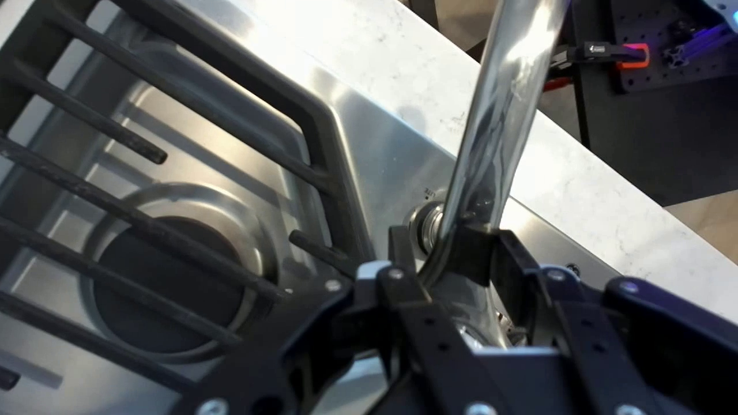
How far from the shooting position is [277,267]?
1.015 feet

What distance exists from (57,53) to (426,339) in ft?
0.789

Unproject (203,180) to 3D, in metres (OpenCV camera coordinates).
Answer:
(-0.117, -0.020, 0.294)

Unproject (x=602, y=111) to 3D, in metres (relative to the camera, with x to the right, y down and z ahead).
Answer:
(0.286, -0.121, 0.526)

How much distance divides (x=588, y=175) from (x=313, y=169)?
9.07 inches

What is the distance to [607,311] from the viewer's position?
11.6 cm

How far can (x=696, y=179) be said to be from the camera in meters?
0.568

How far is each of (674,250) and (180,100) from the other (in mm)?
403

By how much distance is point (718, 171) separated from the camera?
22.66 inches

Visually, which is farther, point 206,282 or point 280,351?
point 206,282

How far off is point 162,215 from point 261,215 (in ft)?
0.210

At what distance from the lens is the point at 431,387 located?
76 mm

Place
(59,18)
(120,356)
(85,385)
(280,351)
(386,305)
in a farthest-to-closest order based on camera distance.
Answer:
(85,385) > (120,356) > (59,18) > (386,305) > (280,351)

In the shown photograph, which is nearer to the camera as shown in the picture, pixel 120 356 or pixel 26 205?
pixel 120 356

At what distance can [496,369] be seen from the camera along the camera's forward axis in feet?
0.297

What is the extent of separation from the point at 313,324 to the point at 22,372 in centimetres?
29.0

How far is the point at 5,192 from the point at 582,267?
0.403 meters

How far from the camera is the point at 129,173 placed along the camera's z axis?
0.284 m

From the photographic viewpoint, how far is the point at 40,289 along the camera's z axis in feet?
0.909

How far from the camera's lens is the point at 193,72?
0.265 metres

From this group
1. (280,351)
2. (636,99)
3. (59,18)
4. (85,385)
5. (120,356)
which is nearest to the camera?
(280,351)

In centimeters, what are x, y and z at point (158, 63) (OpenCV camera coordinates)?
(-13.1, -8.9, 25.9)

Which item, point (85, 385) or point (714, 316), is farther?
point (85, 385)
